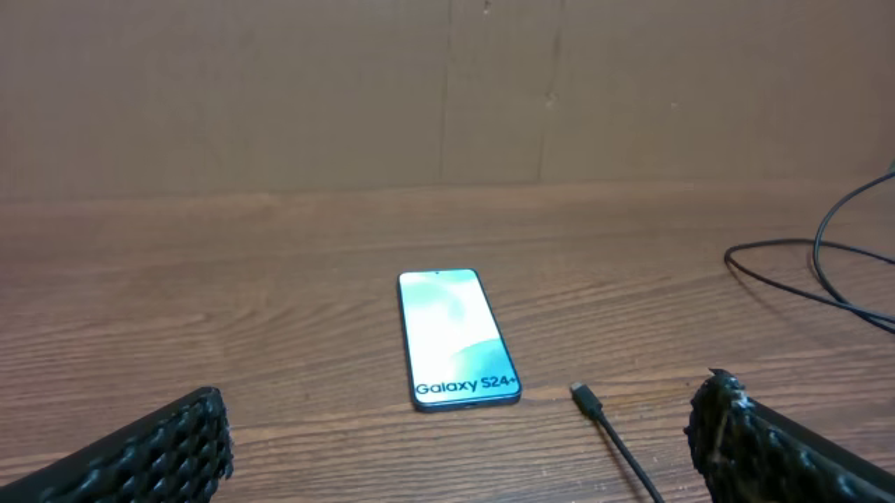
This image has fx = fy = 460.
Operator: Ignore everything else; how wide is the phone? (in centimeters)
Robot: 7.3
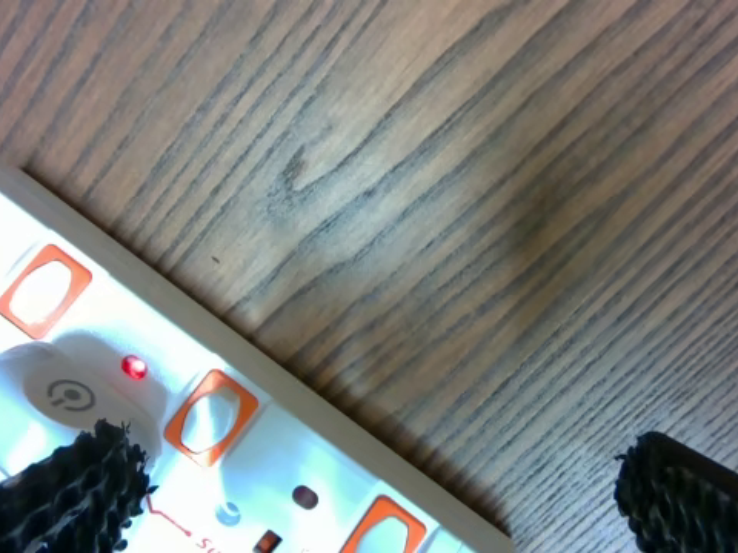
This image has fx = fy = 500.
Operator: Ignore everything else; how wide is the orange-rimmed switch @ [214, 415]? (in centimeters)
Robot: 2.1
